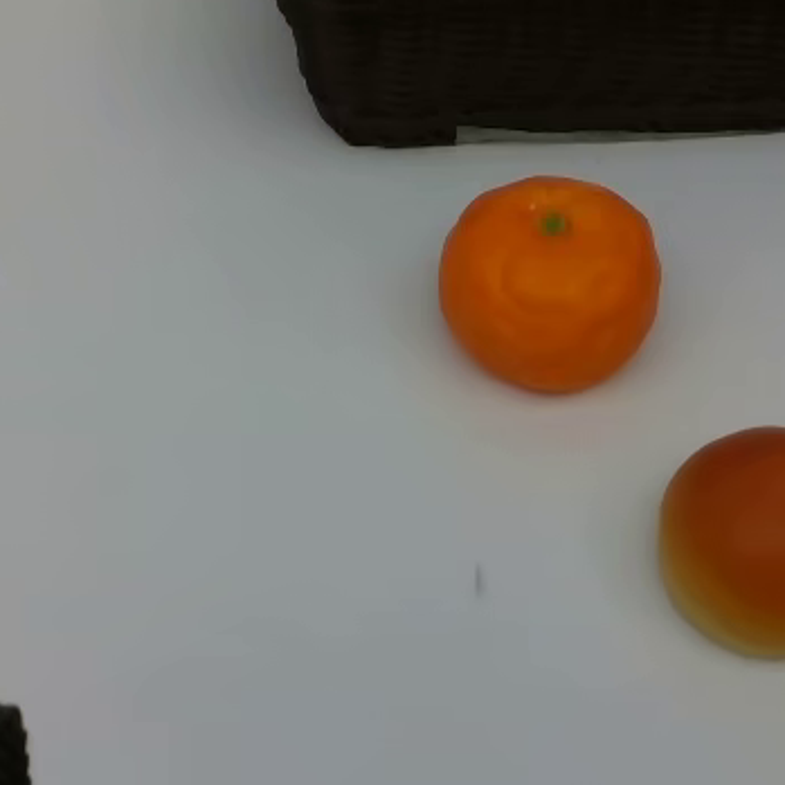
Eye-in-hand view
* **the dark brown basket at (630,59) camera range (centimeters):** 47.0
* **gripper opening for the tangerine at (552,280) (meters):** 0.068
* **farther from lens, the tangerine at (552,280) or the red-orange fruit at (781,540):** tangerine
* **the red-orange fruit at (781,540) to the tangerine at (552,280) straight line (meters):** 0.107
